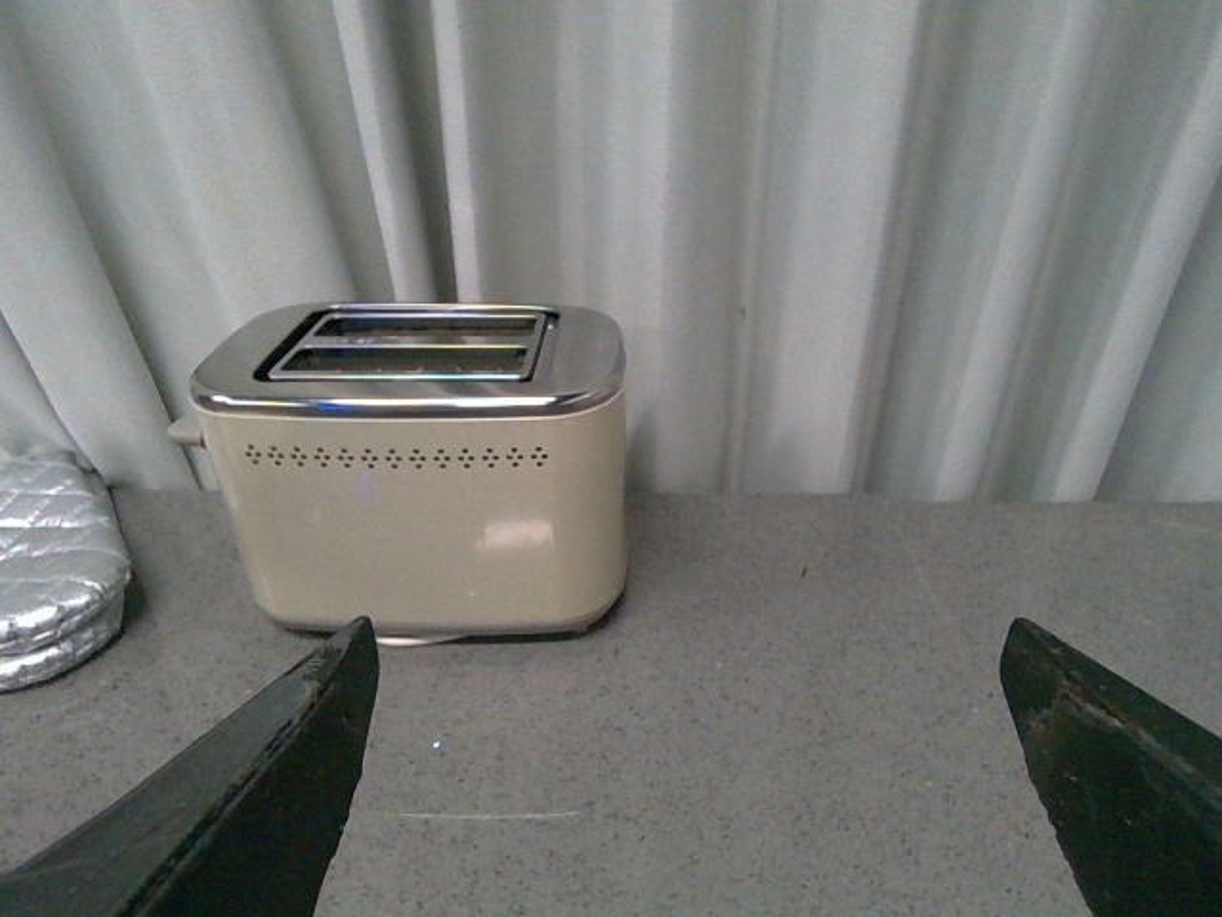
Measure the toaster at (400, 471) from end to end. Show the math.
Actual size ≈ 23.7 cm
Edges: (216, 471), (623, 471)
Apparent size = 623 − 216 = 407 px
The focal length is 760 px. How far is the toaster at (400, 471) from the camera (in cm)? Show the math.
Depth = focal length × actual size / apparent size = 760 × 23.7 / 407 = 44.3 cm
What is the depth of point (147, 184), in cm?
57.0
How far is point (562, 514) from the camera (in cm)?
44.6
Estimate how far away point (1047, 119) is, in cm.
50.3
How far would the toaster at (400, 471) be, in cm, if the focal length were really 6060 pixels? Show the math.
Depth = focal length × actual size / apparent size = 6060 × 23.7 / 407 = 352.9 cm
